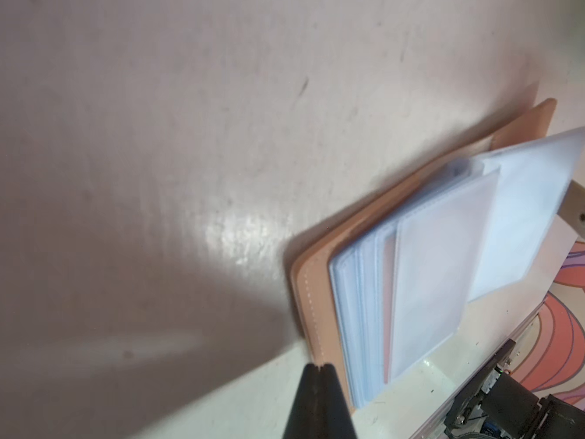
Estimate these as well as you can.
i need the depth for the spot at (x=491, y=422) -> About 16.2 in.
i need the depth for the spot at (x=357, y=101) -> About 2.8 in.
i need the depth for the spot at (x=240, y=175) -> About 2.5 in.
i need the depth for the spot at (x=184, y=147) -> About 2.2 in.
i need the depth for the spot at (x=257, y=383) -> About 4.0 in.
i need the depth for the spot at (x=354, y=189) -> About 3.4 in.
